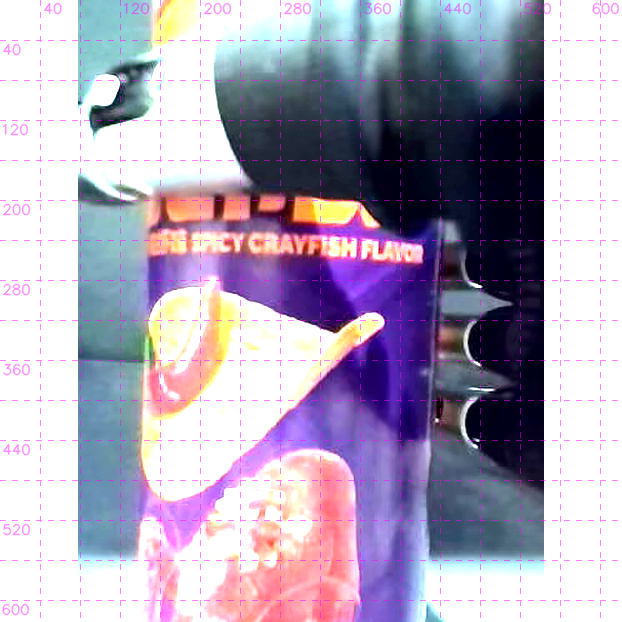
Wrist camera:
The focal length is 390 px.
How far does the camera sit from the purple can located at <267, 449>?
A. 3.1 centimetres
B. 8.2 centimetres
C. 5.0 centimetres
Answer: B. 8.2 centimetres
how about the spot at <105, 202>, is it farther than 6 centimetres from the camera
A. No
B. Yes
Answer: B. Yes
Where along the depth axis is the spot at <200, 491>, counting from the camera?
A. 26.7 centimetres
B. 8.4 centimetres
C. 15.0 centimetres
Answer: B. 8.4 centimetres
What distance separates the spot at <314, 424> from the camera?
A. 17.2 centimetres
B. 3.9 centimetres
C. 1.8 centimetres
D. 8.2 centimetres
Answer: D. 8.2 centimetres
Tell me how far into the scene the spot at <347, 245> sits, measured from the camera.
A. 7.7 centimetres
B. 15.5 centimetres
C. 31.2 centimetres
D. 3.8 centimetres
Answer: A. 7.7 centimetres
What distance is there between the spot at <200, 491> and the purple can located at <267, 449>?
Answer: 1.7 centimetres
